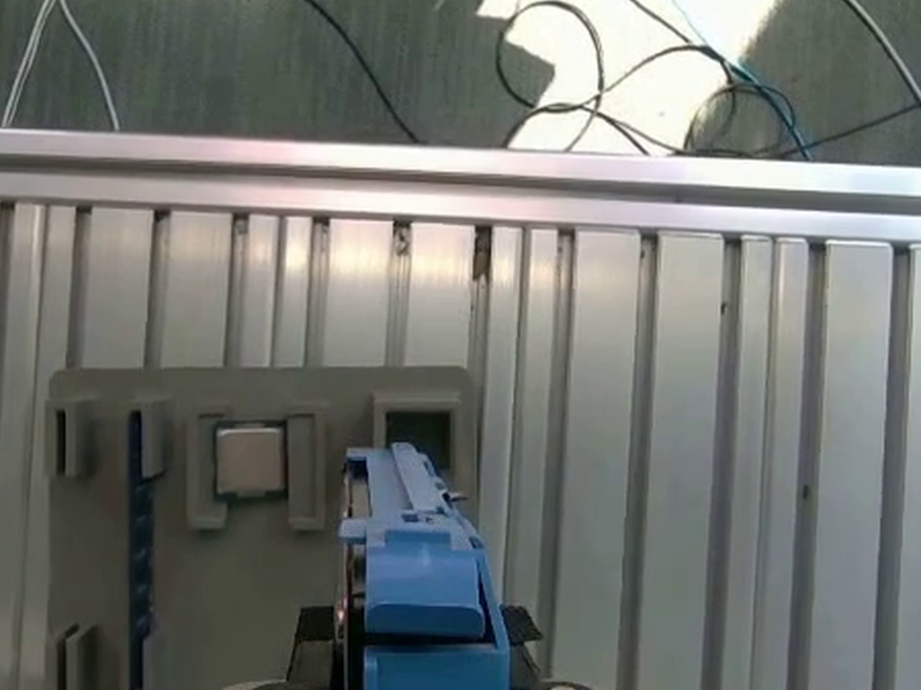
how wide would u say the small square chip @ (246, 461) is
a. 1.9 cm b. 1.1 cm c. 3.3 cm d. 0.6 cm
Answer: c. 3.3 cm
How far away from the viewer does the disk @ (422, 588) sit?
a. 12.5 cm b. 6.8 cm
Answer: a. 12.5 cm
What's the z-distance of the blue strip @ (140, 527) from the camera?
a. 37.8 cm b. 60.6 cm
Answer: a. 37.8 cm
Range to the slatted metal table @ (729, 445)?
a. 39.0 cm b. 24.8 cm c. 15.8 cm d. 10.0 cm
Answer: a. 39.0 cm
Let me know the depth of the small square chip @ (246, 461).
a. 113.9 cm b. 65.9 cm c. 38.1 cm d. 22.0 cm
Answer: c. 38.1 cm
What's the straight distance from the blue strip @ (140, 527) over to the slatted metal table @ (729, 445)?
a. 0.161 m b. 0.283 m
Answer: b. 0.283 m
